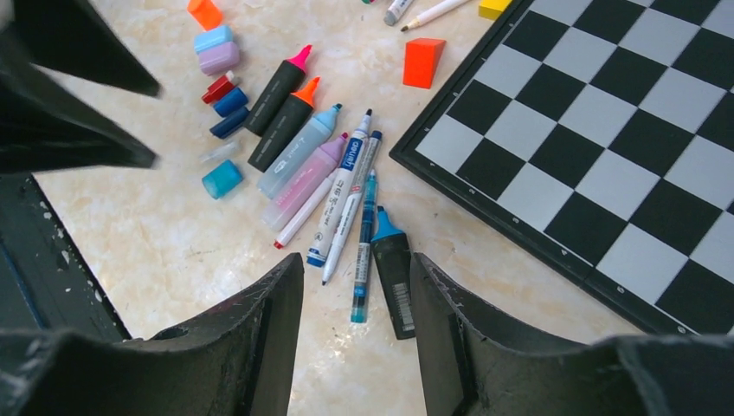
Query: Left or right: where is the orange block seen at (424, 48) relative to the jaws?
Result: I'd say right.
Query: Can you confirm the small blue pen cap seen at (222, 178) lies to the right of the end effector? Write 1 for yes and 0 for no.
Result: 0
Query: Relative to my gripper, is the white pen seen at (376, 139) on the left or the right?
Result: Confirmed: right.
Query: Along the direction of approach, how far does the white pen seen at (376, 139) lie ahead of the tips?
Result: Roughly 16.4 cm ahead of the tips.
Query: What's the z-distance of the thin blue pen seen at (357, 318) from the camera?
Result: Roughly 27.6 cm.
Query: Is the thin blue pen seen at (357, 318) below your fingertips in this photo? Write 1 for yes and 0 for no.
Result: 1.
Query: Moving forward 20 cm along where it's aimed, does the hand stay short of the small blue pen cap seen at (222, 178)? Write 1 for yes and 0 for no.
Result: 0
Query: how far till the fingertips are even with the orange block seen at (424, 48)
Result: Estimated 21.6 cm.
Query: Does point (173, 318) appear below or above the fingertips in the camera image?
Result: Point (173, 318) appears below the fingertips in the camera image.
